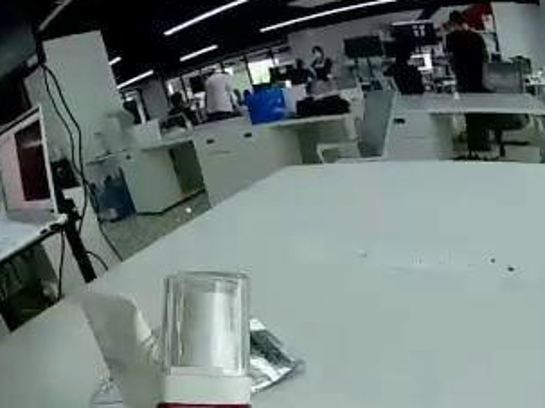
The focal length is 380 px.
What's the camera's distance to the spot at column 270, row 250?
about 66 centimeters
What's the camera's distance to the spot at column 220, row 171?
about 314 centimeters
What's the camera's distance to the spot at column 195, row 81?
about 554 centimeters
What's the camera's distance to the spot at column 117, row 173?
about 409 centimeters
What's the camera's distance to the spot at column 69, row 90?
about 397 centimeters
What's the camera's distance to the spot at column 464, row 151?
about 330 centimeters
